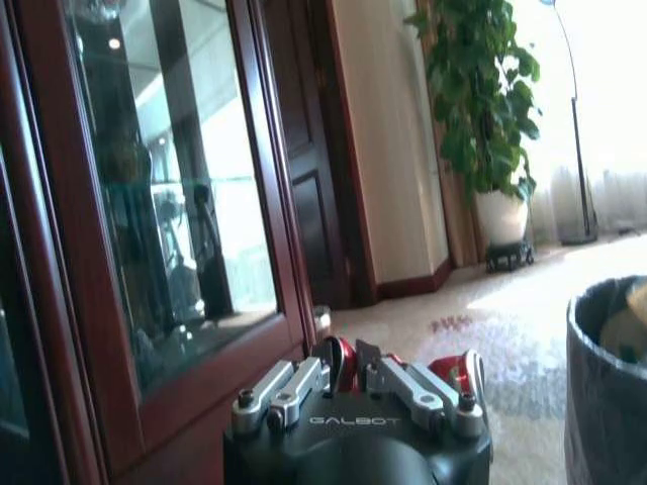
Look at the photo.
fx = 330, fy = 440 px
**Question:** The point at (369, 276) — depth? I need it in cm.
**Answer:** approx. 231 cm

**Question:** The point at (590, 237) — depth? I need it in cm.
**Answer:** approx. 235 cm

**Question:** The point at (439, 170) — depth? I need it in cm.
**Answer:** approx. 264 cm

